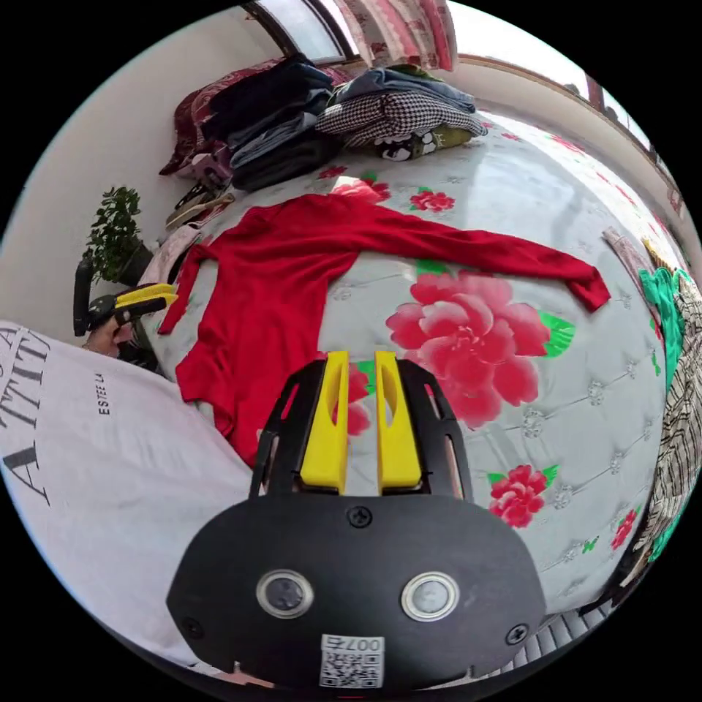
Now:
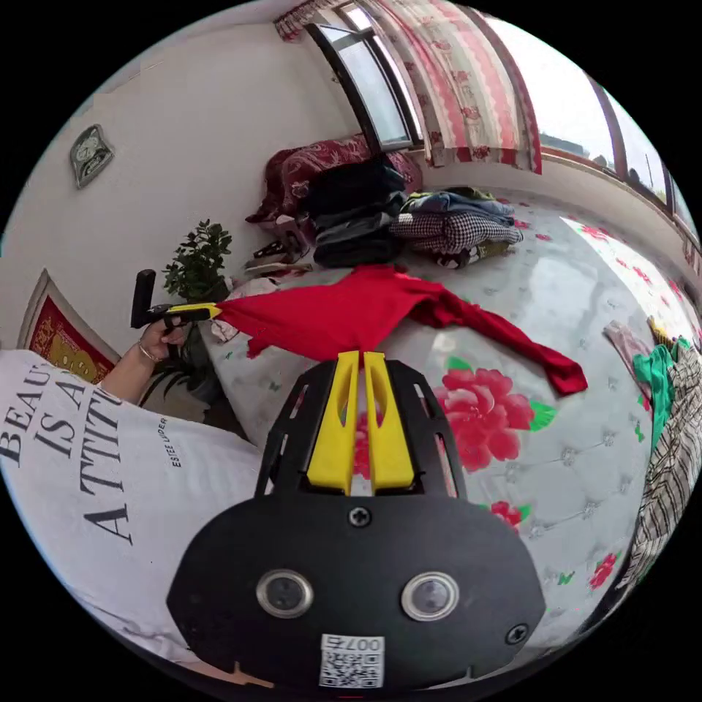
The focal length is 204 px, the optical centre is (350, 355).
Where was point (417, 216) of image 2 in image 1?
[347, 104]
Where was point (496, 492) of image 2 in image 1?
[513, 452]
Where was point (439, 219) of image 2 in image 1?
[375, 98]
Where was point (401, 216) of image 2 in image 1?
[327, 110]
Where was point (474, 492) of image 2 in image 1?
[483, 454]
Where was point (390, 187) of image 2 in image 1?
[310, 84]
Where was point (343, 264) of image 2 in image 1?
[268, 182]
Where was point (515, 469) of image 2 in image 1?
[536, 415]
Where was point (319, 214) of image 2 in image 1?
[230, 133]
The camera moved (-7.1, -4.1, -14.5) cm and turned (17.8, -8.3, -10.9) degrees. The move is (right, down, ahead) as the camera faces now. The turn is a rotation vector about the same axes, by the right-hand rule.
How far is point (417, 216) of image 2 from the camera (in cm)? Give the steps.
Match in image 1: (347, 104)
Lens distortion: too large to triangulate
Depth by eye ≈ 59.4 cm
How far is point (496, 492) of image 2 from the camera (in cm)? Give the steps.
Match in image 1: (513, 452)
Lens distortion: too large to triangulate
Depth by eye ≈ 24.7 cm
